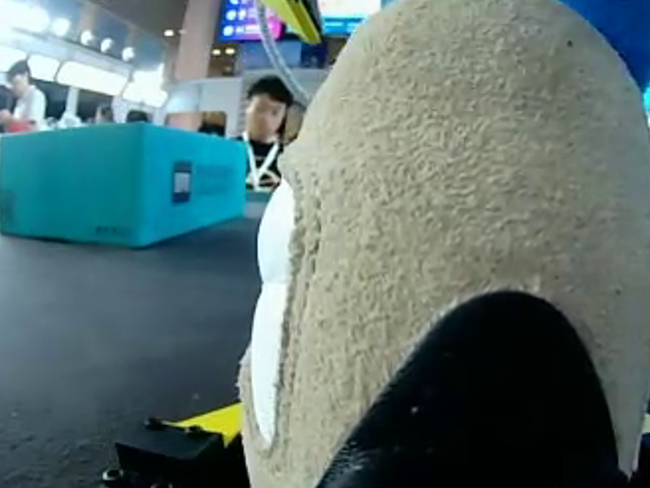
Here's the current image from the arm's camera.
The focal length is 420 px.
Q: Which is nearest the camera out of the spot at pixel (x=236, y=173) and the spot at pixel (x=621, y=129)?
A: the spot at pixel (x=621, y=129)
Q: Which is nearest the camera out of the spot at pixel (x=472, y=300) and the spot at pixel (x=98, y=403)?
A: the spot at pixel (x=472, y=300)
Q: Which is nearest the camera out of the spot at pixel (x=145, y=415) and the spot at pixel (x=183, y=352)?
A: the spot at pixel (x=145, y=415)
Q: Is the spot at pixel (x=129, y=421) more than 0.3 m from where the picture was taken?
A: no
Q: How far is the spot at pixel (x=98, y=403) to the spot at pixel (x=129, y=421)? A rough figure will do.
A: 0.02 m
